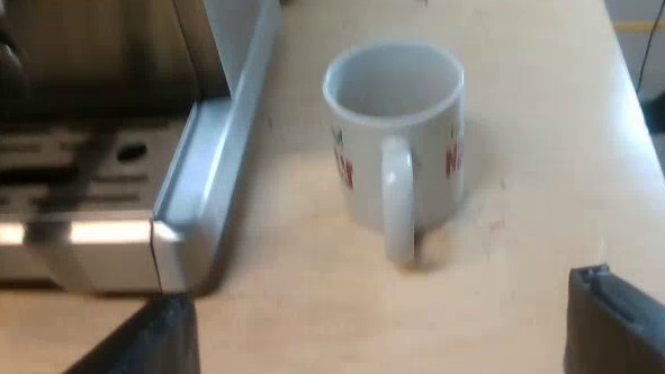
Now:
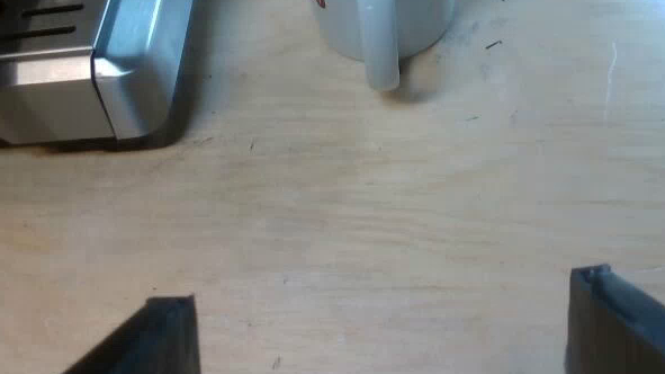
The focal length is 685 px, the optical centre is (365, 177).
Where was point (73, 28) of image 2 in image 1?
[137, 195]
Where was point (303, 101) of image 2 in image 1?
[326, 265]
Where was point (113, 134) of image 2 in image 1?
[159, 286]
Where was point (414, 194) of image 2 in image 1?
[422, 358]
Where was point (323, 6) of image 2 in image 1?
[351, 188]
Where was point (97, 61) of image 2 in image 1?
[156, 224]
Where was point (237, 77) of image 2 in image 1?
[270, 239]
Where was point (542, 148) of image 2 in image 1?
[537, 322]
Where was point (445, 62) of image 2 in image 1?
[452, 238]
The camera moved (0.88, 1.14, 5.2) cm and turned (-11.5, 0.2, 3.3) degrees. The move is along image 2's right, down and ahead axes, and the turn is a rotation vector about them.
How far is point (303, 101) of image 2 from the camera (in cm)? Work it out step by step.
Same point in image 1: (326, 265)
Lens distortion: small
Corrected for the turn = (326, 265) rotated by (11.5, -0.2, -3.3) degrees = (325, 129)
Disparity in y = 129 - 101 = 28 px
Pixels from centre = 129 - 177 = -48 px
Depth = (focal length × move down - pixels from centre × move ahead) / disparity = (685 × 1.14 - (-48) × 5.2) / 28 = (780.9 - (-249.6)) / 28 = 1030.5 / 28 = 36.8 cm
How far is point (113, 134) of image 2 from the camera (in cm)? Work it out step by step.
Same point in image 1: (159, 286)
Lens distortion: small
Corrected for the turn = (159, 286) rotated by (11.5, -0.2, -3.3) degrees = (162, 159)
Disparity in x = 162 - 113 = 49 px
Pixels from centre = 162 - 365 = -203 px
Depth = (focal length × move right - pixels from centre × move ahead) / disparity = (685 × 0.88 - (-203) × 5.2) / 49 = (602.8 - (-1055.6)) / 49 = 1658.4 / 49 = 33.8 cm
